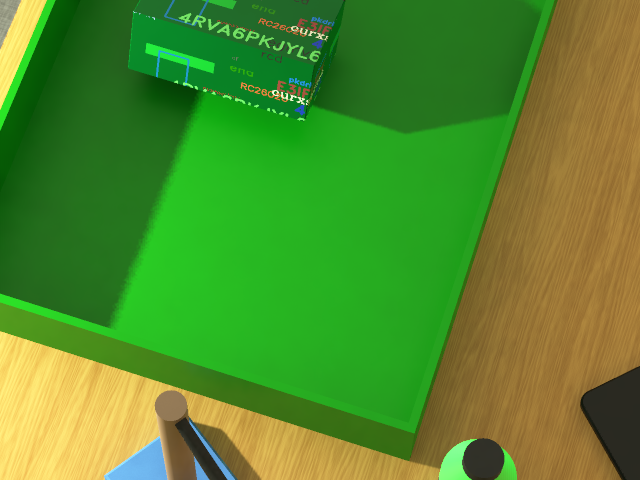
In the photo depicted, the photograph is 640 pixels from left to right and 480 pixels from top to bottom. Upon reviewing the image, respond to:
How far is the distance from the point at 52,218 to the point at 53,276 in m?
0.052

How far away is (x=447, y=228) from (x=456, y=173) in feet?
0.167

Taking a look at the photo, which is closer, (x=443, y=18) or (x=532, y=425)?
(x=532, y=425)

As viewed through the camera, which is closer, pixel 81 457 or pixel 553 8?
pixel 81 457

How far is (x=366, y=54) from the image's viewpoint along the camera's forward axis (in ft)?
6.091

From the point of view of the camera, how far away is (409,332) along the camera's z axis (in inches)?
69.33

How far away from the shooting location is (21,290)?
176.9 cm

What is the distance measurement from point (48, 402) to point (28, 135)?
23.7cm

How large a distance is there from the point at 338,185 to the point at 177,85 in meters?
0.165

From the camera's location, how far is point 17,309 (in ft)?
5.547

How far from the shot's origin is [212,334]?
1.758 meters

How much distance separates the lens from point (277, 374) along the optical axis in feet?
5.727

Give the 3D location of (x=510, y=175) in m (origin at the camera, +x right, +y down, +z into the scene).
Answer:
(0.161, -0.054, 1.819)

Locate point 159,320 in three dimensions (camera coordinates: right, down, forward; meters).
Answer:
(-0.131, 0.066, 1.761)

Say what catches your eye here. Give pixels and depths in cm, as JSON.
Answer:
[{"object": "box", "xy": [240, 48], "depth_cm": 175.7}]

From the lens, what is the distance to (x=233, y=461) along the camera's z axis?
1.720 m

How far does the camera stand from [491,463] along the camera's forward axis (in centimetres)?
156.3
